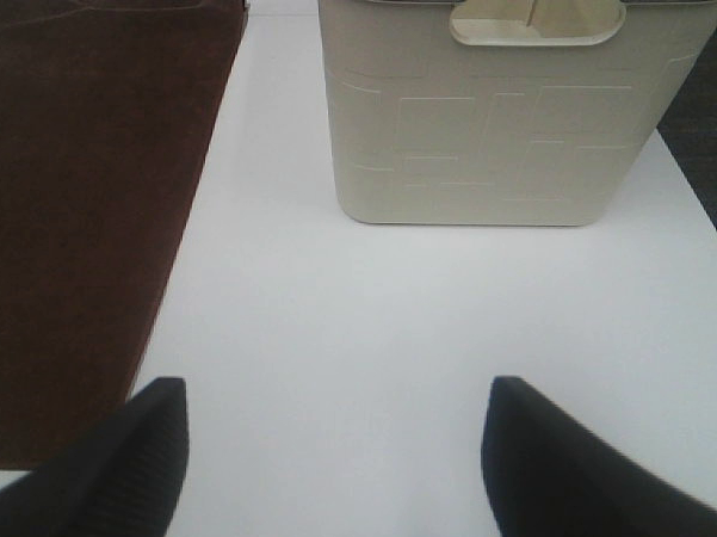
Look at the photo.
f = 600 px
Getting the TCP in line with the cream bin at <490, 118> takes 103 millimeters right and 25 millimeters up.
Seen from the wrist camera, the towel at <74, 216> is offset from the fingertips by 199 millimeters left.
The remaining forward travel before the fingers are even with the cream bin at <490, 118> is 279 millimeters.
To be level with the towel at <74, 216>, the gripper must still advance 362 millimeters.
